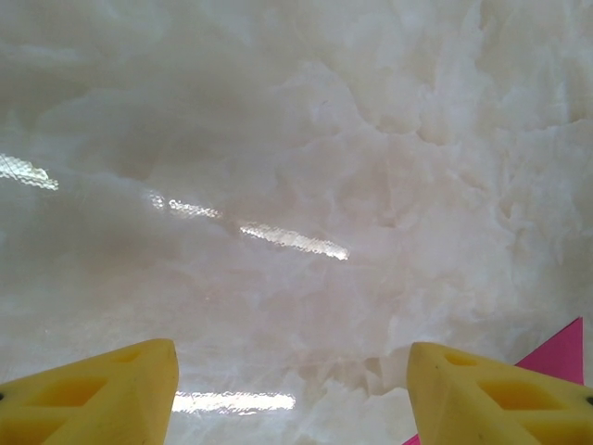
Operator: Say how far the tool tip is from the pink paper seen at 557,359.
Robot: Approx. 255 millimetres
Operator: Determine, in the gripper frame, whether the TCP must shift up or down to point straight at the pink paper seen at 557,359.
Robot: Down
